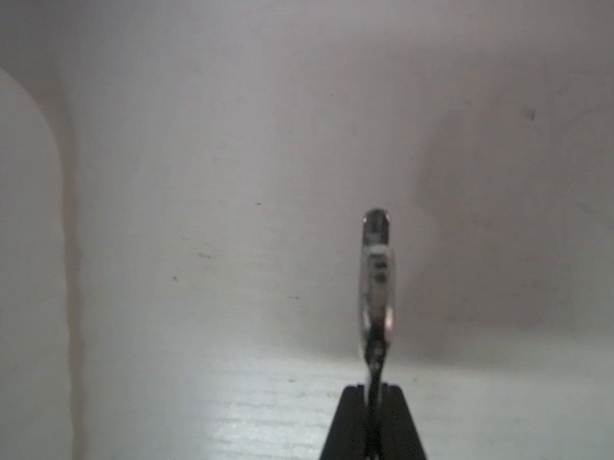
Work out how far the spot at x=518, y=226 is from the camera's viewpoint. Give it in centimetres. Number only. 10.2
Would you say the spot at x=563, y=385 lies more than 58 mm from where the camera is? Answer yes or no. Yes.
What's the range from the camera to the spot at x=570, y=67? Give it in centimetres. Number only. 9.3
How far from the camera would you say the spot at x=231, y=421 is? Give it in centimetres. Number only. 12.3
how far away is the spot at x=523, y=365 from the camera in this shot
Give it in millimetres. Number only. 106
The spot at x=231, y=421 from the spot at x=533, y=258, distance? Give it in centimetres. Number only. 11.2
